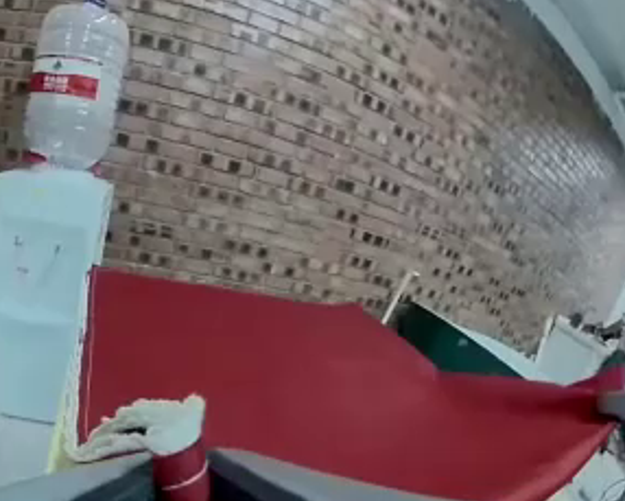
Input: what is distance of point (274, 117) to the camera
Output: around 123.5 cm
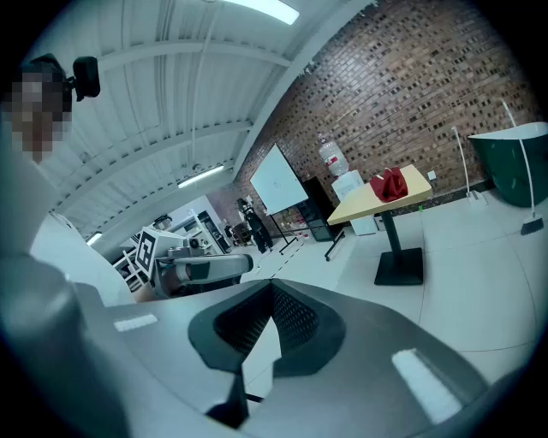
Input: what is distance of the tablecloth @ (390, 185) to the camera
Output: around 51.3 cm
